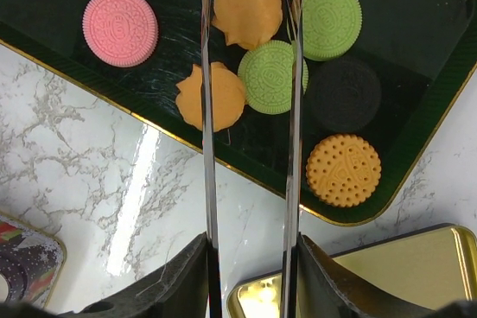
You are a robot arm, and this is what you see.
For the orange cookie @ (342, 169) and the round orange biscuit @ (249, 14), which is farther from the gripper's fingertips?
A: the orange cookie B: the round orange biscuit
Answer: B
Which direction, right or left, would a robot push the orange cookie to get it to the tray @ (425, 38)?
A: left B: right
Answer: B
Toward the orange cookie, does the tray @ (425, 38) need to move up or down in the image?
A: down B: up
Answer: A
